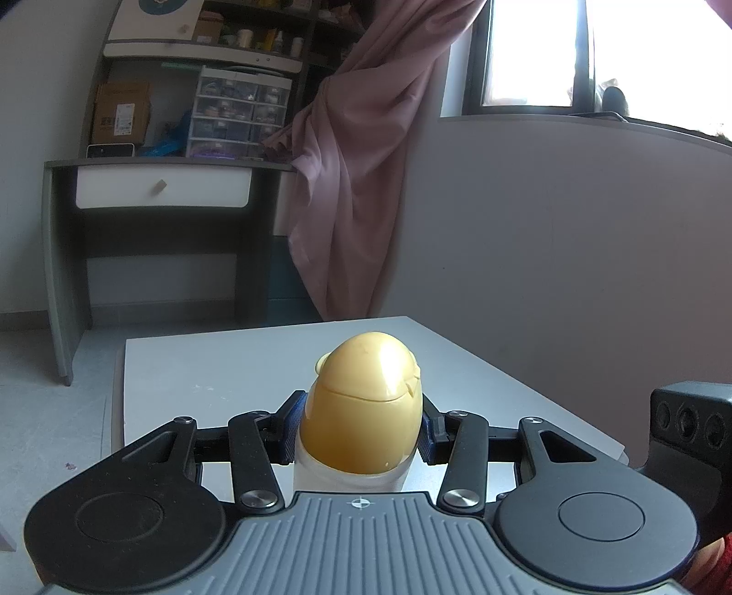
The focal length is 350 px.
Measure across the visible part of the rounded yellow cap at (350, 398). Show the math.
Physical span ≈ 3.6 cm
Endpoints: (311, 388), (421, 417)
Span in pixels = √((421 - 311)² + (417 - 388)²) = 114 px
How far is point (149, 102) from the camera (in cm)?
93.6
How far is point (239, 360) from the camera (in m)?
0.338
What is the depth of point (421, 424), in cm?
11.2
